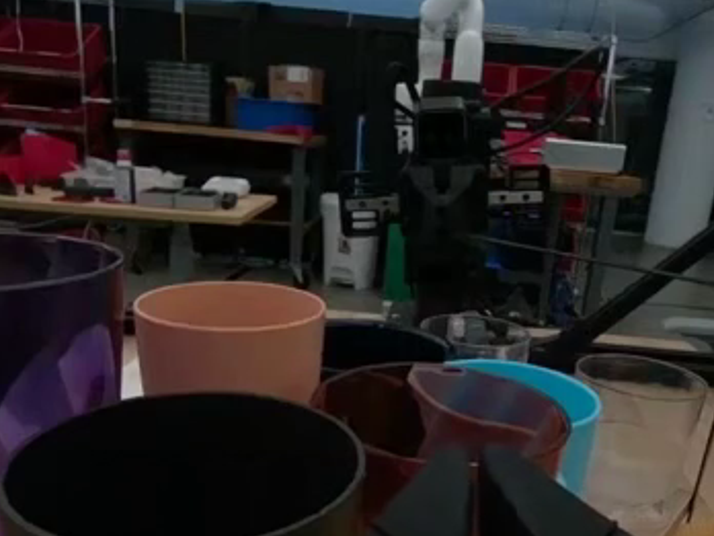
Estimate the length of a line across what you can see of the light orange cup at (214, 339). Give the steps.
Real span ≈ 7.0 cm
Edges: (139, 336), (321, 344)
Span in the image = √((321 − 139)² + (344 − 336)²) = 182 px
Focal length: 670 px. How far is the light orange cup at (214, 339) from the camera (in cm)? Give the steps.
Depth = focal length × real span / span in the image = 670 × 7.0 / 182 = 25.8 cm
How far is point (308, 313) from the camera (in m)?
0.295
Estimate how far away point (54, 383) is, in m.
0.185
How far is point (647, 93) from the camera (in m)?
5.187
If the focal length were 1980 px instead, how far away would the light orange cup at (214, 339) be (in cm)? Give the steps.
Depth = focal length × real span / span in the image = 1980 × 7.0 / 182 = 76.2 cm
